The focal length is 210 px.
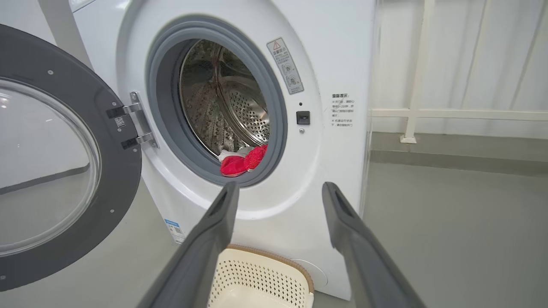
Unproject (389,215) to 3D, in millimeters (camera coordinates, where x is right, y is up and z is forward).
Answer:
(437, -167, 778)

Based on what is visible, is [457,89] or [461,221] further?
[457,89]

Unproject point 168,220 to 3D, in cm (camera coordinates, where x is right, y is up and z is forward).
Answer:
(-34.8, -16.1, 68.9)

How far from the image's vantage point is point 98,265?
2.405 feet

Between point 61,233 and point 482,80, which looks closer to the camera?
point 61,233

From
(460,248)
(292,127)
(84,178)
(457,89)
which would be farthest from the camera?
(457,89)

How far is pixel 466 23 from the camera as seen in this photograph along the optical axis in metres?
0.89

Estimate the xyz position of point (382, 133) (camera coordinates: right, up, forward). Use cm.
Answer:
(68.1, 23.9, 130.2)

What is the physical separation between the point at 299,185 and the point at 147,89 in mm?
403

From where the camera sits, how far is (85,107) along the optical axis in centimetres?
40.8

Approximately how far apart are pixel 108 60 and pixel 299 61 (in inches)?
17.14

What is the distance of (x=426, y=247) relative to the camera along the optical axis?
0.64 m

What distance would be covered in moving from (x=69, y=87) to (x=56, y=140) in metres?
0.10

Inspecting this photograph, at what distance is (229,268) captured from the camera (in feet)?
1.91

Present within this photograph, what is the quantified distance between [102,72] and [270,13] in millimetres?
437

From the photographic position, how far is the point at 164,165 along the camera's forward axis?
22.56 inches

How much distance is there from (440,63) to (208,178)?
123.6 centimetres

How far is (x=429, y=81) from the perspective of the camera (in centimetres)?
105.8

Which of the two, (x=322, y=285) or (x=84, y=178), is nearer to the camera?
(x=84, y=178)

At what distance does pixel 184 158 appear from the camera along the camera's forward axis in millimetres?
528

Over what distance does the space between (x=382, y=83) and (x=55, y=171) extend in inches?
53.26

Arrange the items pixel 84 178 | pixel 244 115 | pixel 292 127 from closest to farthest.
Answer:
pixel 292 127 < pixel 84 178 < pixel 244 115

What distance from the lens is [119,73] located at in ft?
1.51
